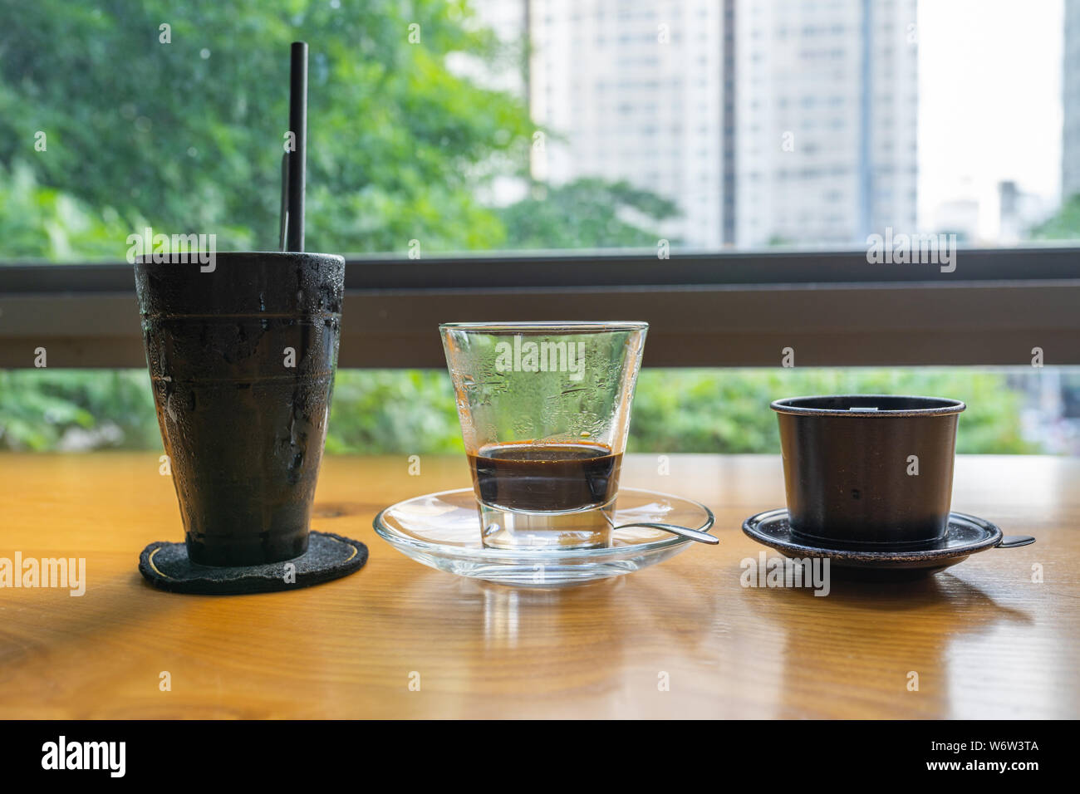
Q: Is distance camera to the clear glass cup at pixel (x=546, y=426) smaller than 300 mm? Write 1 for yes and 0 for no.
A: 0
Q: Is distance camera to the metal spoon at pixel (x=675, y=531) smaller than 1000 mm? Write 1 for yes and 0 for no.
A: 1
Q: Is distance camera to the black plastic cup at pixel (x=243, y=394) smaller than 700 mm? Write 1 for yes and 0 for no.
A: 1
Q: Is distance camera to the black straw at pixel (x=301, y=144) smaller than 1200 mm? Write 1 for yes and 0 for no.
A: 1
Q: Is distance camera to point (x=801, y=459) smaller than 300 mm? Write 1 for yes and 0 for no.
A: 0
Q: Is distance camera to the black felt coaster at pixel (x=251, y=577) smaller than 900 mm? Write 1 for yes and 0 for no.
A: 1
